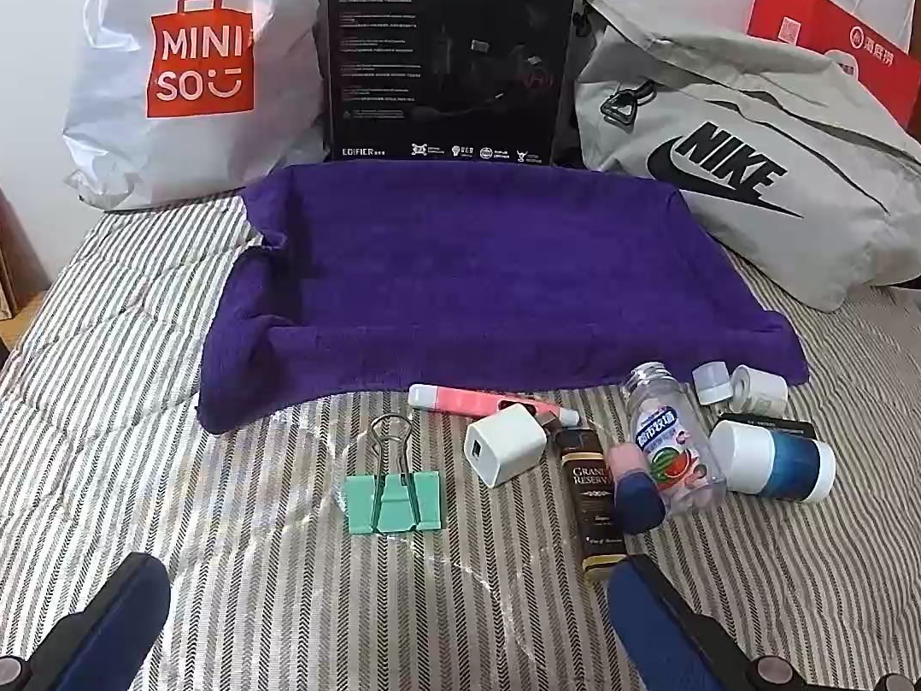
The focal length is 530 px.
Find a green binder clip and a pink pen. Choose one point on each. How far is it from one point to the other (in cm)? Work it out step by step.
Green binder clip: pixel (386, 506), depth ~ 23.1 cm
Pink pen: pixel (462, 402), depth ~ 26.5 cm
Difference across the image ~ 6.0 cm
Depth difference = 26.5 - 23.1 = 3.4 cm
Straight-line distance = sqrt(difference across the image**2 + depth difference**2) = sqrt(6.0**2 + 3.4**2) = 6.9 cm
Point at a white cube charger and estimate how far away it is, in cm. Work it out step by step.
Location: (505, 445)
Edge pixels: (469, 462), (541, 425)
Size in the image = sqrt((541 - 469)**2 + (462 - 425)**2) = 81 px
Physical size ~ 3.9 cm
Depth = focal length * physical size / size in the image = 530 * 3.9 / 81 = 25.5 cm
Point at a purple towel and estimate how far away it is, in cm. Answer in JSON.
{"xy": [390, 274], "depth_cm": 34.6}
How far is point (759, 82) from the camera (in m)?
0.310
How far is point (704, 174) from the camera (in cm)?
35.9
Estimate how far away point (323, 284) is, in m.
0.341
